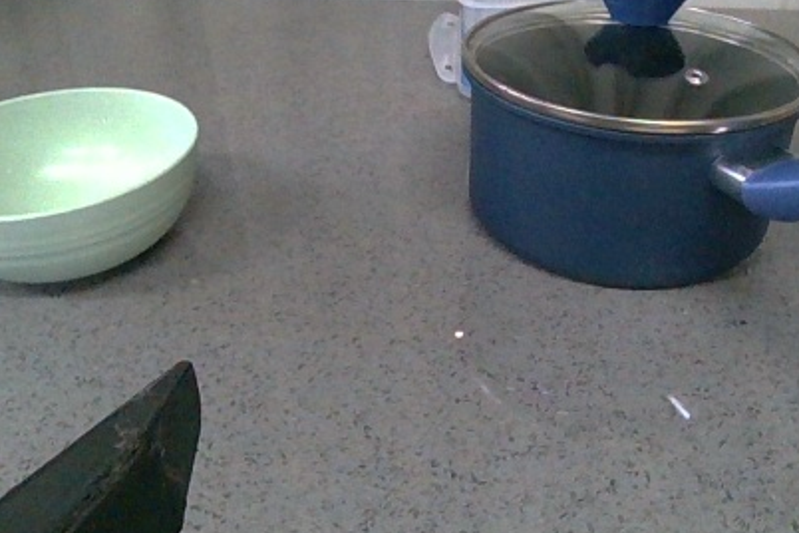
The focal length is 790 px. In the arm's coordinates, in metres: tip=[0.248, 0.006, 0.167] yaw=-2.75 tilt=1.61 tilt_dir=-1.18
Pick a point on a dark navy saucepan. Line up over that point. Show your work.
Dark navy saucepan: pixel (635, 168)
Where the gripper would land: below the image
Gap right in the image ≈ 0.071 m
Gap up in the image ≈ 0.228 m
Image right, in the arm's axes = (cos(yaw), sin(yaw)) = (cos(-2.75), sin(-2.75)) = (-0.924, -0.382)
Image up, in the arm's axes = (-sin(yaw), cos(yaw)) = (0.382, -0.924)
Move = gap right * image right + gap up * image up = 0.071 * (-0.924, -0.382) + 0.228 * (0.382, -0.924) = (0.021, -0.238) m
New position = tip + move = (0.248, 0.006) + (0.021, -0.238) = (0.269, -0.232) m
Distance to move = sqrt(0.021^2 + (-0.238)^2) = 0.239 m
Already lined up (within 0.02 m)? 0.239 >= 0.02, so no
